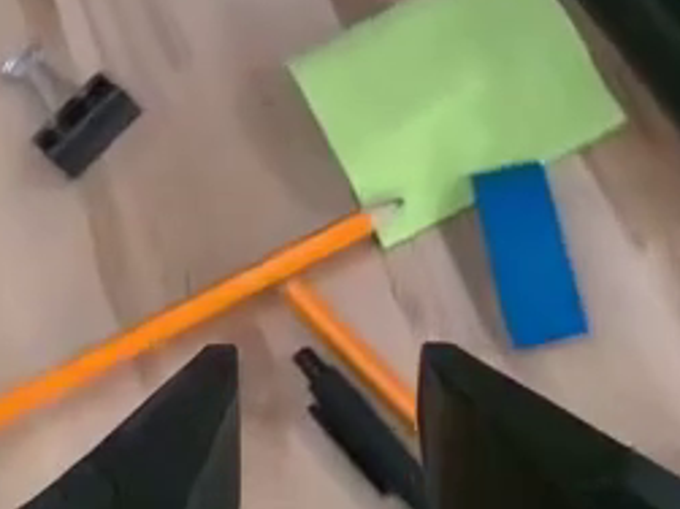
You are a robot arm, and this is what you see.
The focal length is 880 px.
is the small blue block thinner than 50 millimeters across
=> yes
What's the real length of the small blue block, longest dimension, in millimeters?
=> ~48 millimeters
How far is the orange pencil @ (345, 234) from me, looking through this camera, in millimeters?
=> ~246 millimeters
